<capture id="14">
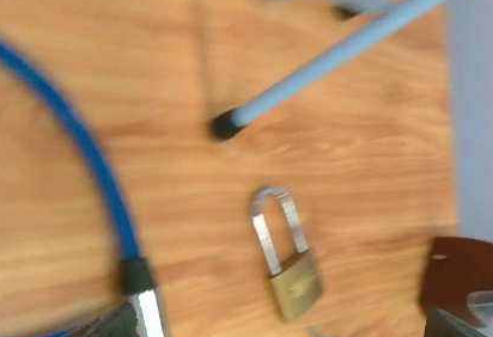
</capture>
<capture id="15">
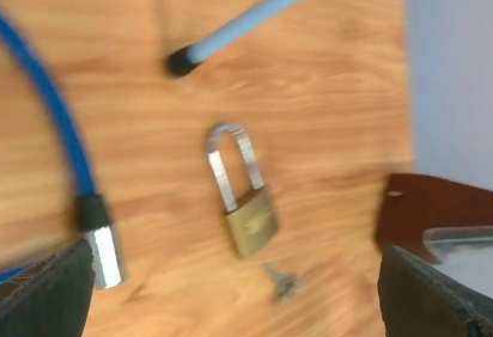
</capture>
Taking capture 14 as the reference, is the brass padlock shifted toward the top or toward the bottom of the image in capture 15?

toward the top

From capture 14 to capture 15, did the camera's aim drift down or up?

down

